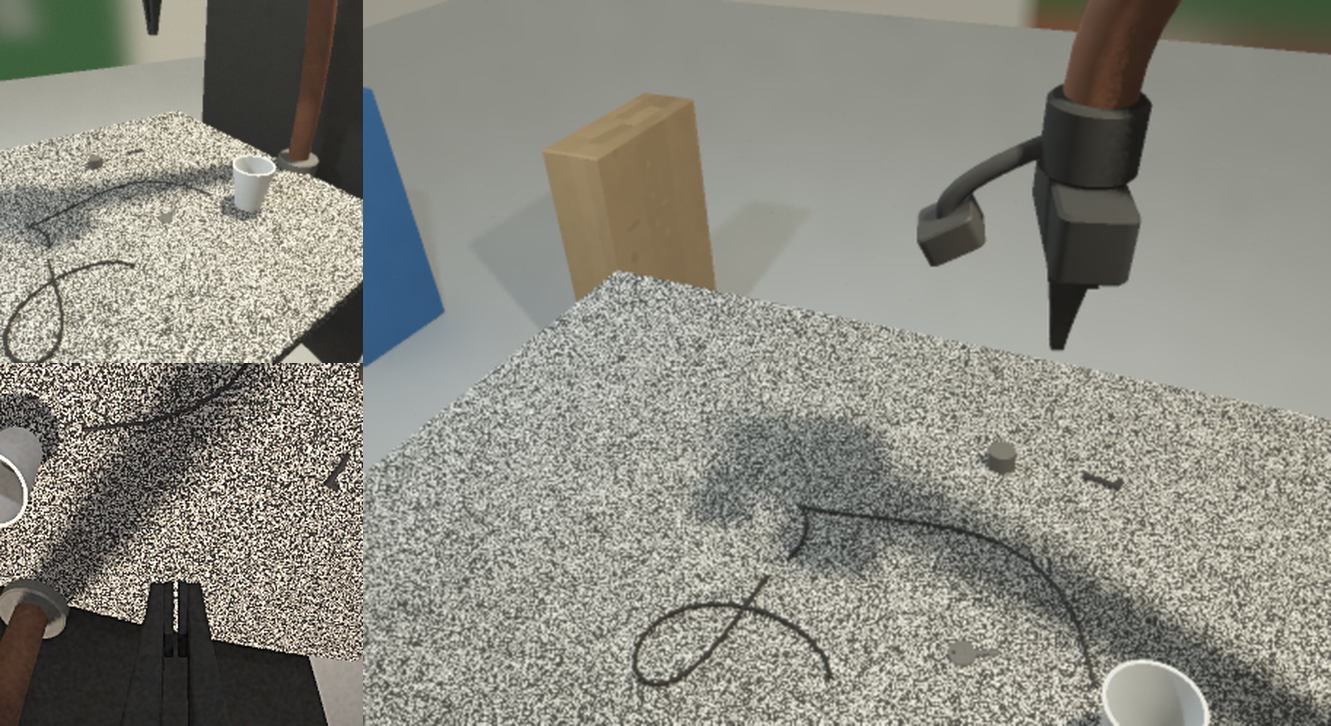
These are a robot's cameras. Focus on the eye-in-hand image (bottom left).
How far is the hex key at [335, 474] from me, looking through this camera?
401mm.
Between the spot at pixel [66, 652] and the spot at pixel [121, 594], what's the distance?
171mm.
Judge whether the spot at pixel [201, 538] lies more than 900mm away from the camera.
No.
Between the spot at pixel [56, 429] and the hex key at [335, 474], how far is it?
282mm.
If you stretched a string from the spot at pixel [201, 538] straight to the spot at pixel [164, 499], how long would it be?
63mm.
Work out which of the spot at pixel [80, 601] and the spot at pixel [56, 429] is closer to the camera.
The spot at pixel [56, 429].
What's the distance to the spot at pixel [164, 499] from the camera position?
422mm.
